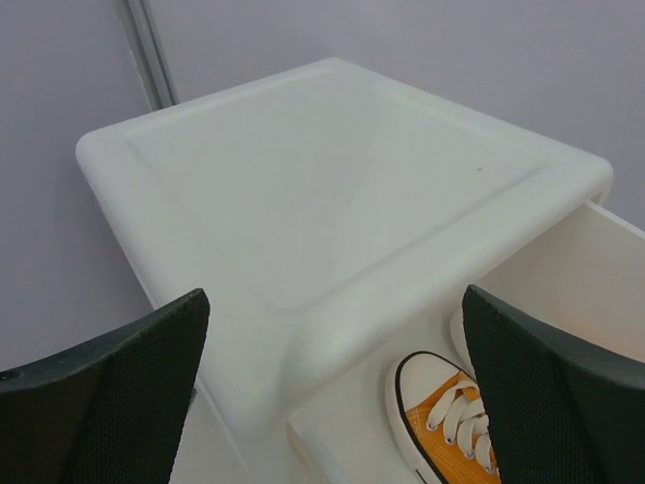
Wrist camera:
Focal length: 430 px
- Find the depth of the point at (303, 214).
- 31.3 cm
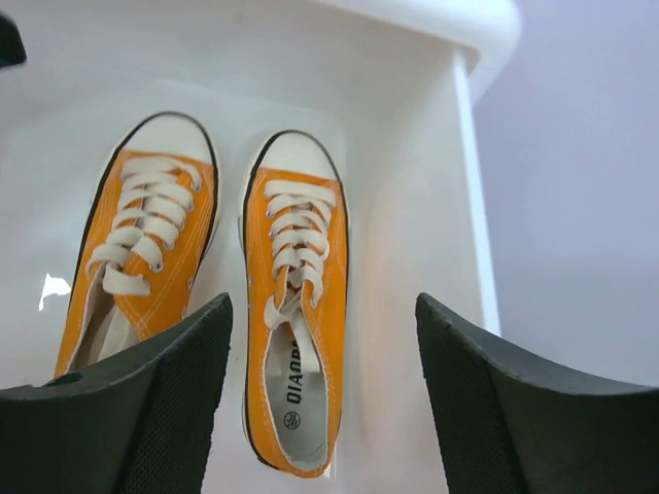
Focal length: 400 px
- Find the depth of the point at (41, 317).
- 26.6 cm
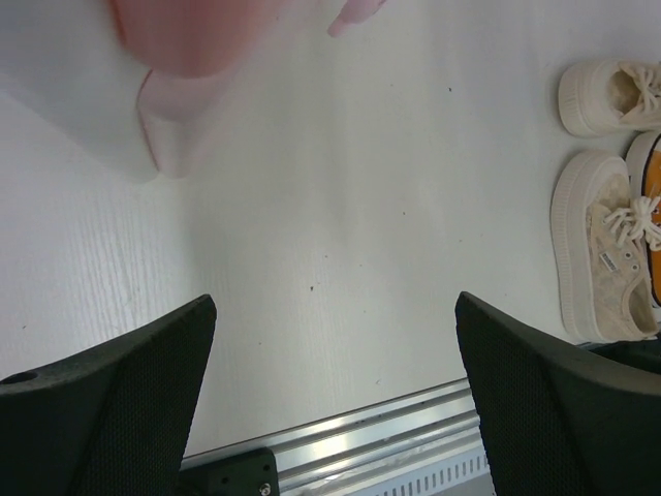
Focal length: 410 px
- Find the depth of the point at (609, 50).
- 55.4 cm
